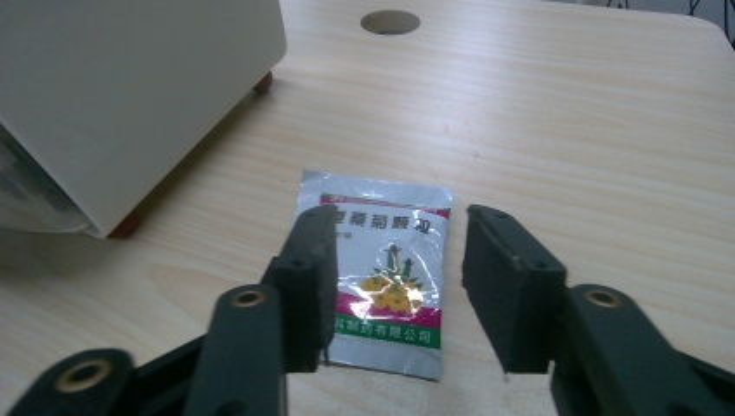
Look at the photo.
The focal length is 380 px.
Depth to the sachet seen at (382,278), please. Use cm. That's 14.3 centimeters.
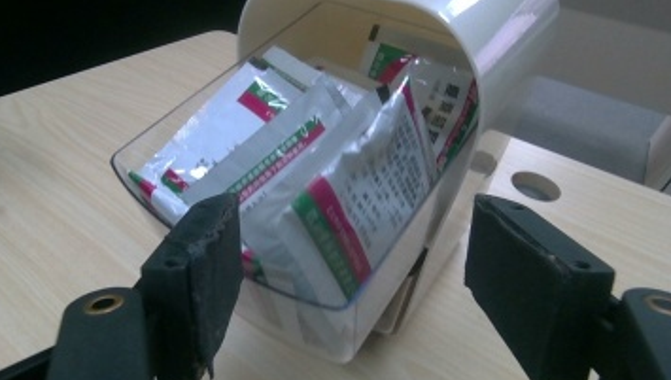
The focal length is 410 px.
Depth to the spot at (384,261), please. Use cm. That's 15.8 centimeters.
